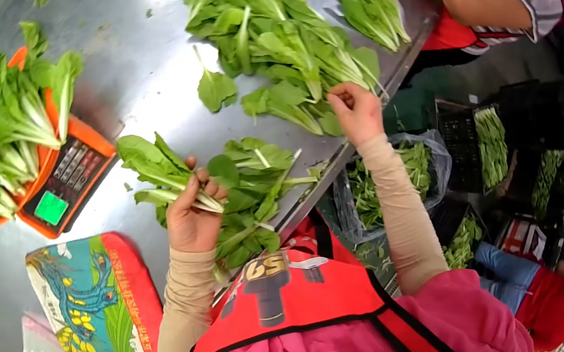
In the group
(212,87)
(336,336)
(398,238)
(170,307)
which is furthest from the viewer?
(212,87)

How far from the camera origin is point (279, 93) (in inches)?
18.16

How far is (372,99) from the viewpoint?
14.67 inches

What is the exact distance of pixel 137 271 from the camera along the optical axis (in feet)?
1.41

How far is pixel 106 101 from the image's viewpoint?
0.42 metres

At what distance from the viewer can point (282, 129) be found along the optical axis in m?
0.51

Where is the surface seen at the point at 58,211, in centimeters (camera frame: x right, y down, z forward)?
(-40.6, 6.6, 36.2)

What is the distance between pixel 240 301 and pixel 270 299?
3.7cm

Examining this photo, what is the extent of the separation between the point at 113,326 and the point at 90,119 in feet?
1.44

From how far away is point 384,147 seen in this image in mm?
369

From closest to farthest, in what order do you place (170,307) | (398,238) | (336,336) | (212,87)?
(336,336), (170,307), (398,238), (212,87)

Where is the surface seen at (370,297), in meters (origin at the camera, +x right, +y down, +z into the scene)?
(0.094, 0.123, 0.245)

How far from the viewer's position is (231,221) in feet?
1.46

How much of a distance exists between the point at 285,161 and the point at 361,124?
0.554ft

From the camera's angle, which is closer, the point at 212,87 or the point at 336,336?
the point at 336,336

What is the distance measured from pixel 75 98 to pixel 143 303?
44.0 cm

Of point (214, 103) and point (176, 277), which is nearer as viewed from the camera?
point (176, 277)

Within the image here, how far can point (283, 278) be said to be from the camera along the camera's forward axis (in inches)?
11.32

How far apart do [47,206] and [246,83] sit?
44.4 centimetres

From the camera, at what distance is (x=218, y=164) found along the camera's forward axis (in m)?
0.47

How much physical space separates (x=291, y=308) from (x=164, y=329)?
20.0 centimetres

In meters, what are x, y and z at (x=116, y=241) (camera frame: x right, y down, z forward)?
(-0.304, 0.123, 0.417)
